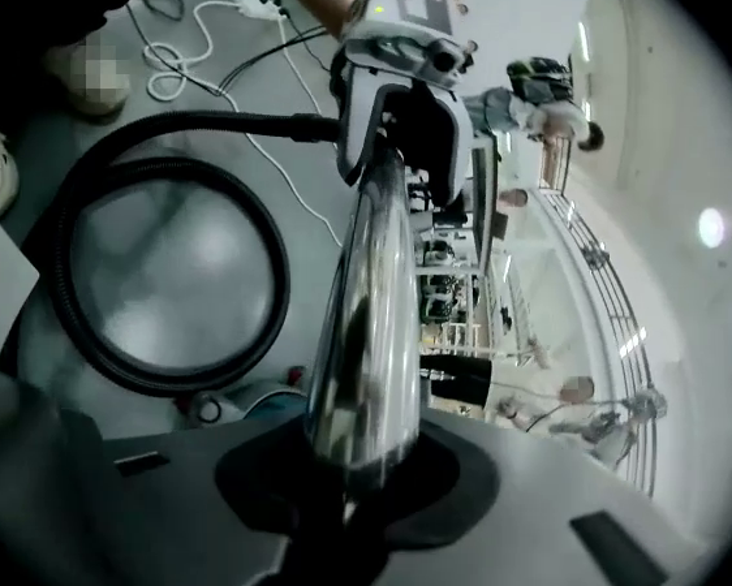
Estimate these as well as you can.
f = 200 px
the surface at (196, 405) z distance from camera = 243mm
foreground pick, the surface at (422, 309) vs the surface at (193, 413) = The surface at (193, 413)
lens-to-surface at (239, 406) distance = 297mm
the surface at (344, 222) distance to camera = 842mm
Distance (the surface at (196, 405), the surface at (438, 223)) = 2362mm
